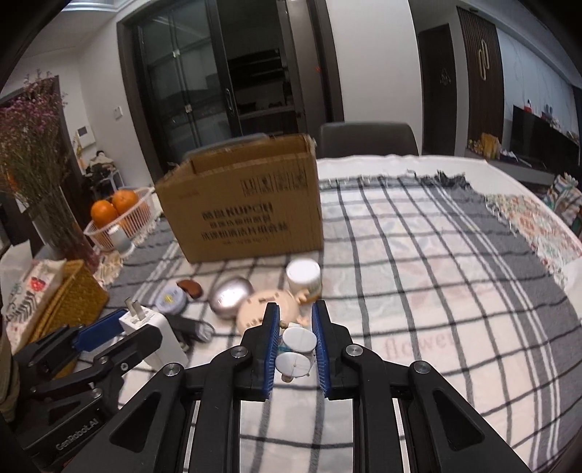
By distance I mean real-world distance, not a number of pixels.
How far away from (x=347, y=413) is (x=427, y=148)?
3.89 metres

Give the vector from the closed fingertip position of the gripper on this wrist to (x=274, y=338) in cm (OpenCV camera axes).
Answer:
(-1.0, 0.1, -3.9)

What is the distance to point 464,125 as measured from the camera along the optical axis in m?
1.82

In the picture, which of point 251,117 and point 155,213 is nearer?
point 155,213

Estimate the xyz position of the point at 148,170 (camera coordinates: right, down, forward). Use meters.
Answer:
(-1.215, -0.664, 1.495)

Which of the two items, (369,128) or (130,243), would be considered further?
(369,128)

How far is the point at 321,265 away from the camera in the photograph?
32.0 centimetres

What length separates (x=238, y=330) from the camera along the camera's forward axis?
0.835 ft

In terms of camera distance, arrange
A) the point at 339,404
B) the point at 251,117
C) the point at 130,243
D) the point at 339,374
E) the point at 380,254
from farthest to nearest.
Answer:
the point at 251,117, the point at 130,243, the point at 380,254, the point at 339,404, the point at 339,374

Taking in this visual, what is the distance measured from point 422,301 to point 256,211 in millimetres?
245

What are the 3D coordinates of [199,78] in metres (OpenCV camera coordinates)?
(-0.682, -1.238, 1.156)

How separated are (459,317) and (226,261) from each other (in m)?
0.35

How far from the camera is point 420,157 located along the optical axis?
2.100 feet

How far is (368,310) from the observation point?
24.8 centimetres

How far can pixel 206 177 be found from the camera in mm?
260

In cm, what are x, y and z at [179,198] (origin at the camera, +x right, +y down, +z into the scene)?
(-16.2, -7.3, 28.1)

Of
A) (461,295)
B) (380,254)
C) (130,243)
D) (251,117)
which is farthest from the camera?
(251,117)

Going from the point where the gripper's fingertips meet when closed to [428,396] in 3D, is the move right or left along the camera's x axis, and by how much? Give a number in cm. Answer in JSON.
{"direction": "right", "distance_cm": 4.1}

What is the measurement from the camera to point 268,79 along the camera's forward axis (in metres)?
2.79

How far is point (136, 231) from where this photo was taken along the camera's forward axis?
50.3 centimetres

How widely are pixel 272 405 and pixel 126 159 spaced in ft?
6.85

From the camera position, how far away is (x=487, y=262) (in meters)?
0.26

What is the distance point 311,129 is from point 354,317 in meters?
1.65

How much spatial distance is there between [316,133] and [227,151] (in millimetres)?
1426

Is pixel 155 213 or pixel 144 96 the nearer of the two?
pixel 155 213

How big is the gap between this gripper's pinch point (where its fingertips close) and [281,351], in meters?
0.03

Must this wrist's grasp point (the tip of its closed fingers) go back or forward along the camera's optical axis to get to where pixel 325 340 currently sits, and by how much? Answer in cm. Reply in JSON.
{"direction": "back", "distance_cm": 4.4}
